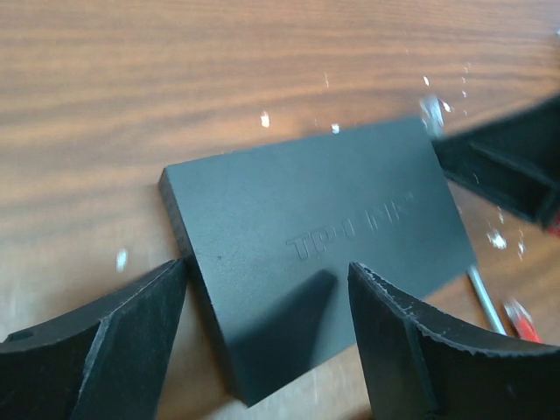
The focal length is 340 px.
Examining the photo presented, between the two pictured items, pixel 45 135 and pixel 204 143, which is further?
pixel 204 143

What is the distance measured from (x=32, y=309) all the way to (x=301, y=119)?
0.157 m

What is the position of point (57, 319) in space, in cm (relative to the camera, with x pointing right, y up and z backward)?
(-5.7, -2.7, -8.4)

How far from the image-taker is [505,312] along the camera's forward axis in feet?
0.798

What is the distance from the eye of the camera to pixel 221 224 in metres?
0.139

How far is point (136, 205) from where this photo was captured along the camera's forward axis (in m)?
0.151

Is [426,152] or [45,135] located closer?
[45,135]

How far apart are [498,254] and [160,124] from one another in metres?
0.250

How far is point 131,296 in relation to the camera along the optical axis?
10.0 cm

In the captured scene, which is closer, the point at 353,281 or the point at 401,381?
the point at 401,381

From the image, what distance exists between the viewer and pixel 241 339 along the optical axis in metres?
0.132

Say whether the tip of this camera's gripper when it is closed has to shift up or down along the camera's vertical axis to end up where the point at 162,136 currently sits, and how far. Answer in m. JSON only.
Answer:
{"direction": "up", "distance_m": 0.061}

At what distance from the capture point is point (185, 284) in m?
0.146

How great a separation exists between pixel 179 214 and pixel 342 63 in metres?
0.158

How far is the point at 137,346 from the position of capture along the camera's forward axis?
9.8 centimetres

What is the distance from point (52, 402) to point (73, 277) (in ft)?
0.275

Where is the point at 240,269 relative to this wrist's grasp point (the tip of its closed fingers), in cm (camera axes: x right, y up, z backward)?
(-1.0, 0.1, 1.0)

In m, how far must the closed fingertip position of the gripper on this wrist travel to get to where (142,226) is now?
0.058

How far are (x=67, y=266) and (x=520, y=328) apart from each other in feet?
0.937

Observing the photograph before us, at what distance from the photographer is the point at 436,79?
0.886ft

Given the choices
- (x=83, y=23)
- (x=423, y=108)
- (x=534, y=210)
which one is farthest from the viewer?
(x=423, y=108)

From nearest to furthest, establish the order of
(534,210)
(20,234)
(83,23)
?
(20,234)
(83,23)
(534,210)

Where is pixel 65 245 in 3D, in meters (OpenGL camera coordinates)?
(-0.088, -0.013, -0.135)

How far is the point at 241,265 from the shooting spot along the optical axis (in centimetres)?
13.9

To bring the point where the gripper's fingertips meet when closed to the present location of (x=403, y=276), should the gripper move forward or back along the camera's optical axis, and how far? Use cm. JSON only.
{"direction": "forward", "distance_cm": 2.8}

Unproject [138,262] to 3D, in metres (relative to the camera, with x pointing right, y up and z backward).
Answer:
(-0.063, -0.021, -0.146)

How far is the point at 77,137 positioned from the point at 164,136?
0.037 m
